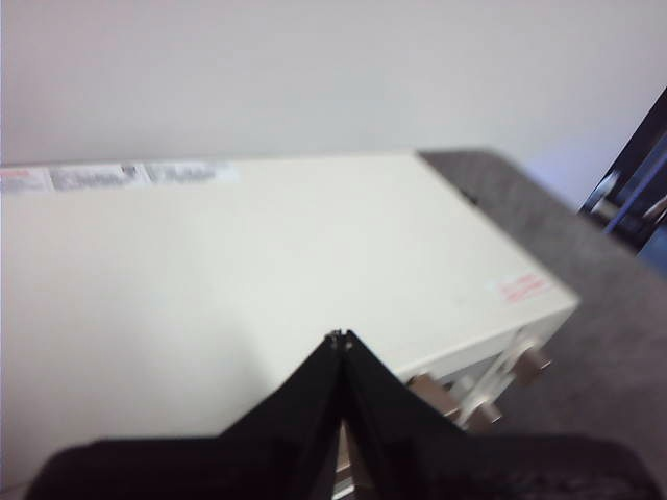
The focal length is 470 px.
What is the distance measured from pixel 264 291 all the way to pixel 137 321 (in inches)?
2.60

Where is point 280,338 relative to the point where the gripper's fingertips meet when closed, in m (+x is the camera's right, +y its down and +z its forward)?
(-0.032, 0.014, 0.116)

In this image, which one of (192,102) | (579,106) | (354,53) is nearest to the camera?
(192,102)

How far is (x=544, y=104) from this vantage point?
1105mm

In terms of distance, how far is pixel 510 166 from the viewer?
103.9 centimetres

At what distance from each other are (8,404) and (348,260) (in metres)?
0.19

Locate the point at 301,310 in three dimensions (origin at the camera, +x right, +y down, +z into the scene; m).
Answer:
(-0.022, 0.033, 0.258)

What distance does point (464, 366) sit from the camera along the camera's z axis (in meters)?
0.29

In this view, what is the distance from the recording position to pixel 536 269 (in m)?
0.36

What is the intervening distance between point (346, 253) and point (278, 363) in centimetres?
10.1

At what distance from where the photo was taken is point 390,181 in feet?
1.31

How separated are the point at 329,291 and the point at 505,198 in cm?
71.6

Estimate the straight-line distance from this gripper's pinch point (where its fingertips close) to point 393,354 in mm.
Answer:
133

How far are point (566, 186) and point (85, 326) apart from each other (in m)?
1.52

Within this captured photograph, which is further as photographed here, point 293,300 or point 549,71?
point 549,71

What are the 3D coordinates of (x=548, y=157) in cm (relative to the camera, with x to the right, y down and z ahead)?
(56.2, -25.3, 129.1)

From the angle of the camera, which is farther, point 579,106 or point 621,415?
point 579,106

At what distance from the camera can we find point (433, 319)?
0.922ft

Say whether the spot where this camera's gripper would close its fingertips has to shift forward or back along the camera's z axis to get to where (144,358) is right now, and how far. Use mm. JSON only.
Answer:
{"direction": "forward", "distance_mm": 87}

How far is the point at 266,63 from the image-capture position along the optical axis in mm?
631

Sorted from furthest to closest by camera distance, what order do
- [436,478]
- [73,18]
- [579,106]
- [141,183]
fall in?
[579,106] > [73,18] > [141,183] > [436,478]

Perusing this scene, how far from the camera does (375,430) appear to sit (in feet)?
0.26

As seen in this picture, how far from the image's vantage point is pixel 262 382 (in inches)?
8.53

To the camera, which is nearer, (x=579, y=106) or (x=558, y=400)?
(x=558, y=400)

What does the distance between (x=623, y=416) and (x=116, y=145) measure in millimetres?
694

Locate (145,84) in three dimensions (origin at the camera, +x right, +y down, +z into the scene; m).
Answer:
(-0.234, -0.198, 0.568)

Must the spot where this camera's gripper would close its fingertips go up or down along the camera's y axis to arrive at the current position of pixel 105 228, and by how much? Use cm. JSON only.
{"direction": "up", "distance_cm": 4.2}
